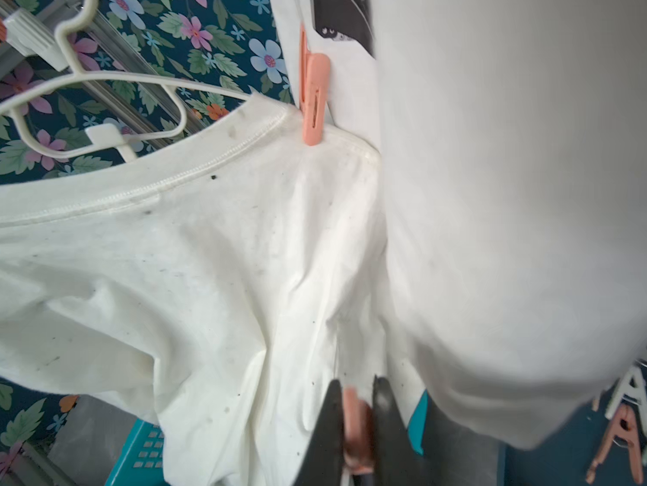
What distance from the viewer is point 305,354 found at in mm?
269

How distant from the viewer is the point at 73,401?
0.709 m

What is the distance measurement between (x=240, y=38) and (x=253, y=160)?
47.7cm

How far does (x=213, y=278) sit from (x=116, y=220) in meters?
0.081

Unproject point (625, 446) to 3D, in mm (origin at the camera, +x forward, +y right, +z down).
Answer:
(260, 289, 182)

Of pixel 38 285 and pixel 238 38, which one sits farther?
pixel 238 38

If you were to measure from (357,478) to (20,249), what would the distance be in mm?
262

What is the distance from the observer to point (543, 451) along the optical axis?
0.944 feet

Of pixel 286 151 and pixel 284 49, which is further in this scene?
pixel 284 49

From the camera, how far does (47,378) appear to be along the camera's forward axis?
0.892ft

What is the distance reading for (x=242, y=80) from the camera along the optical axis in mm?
654

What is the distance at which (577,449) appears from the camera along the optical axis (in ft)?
0.907

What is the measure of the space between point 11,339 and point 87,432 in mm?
481

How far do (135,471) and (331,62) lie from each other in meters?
0.508

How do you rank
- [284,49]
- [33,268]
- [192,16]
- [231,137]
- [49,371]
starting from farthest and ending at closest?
[192,16] → [284,49] → [49,371] → [33,268] → [231,137]

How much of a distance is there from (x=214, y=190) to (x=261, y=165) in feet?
0.129

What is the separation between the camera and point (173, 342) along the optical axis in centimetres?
30.7

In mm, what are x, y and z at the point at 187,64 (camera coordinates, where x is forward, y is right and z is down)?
(673, -303, -377)

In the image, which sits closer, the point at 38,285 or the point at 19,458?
the point at 38,285

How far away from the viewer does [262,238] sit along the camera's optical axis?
0.851ft

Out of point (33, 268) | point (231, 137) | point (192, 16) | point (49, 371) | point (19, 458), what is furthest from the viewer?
point (19, 458)

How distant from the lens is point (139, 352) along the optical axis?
0.320 m

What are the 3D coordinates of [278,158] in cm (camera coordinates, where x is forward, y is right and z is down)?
(22.2, -3.3, -6.0)
